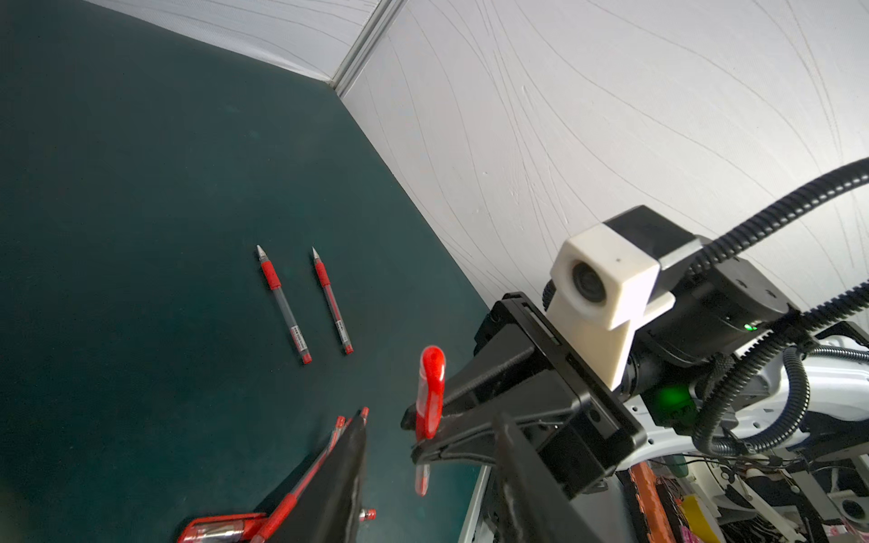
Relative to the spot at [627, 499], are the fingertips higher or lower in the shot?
higher

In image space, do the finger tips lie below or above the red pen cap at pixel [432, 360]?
below

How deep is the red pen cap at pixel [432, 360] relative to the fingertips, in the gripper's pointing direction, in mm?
25 mm

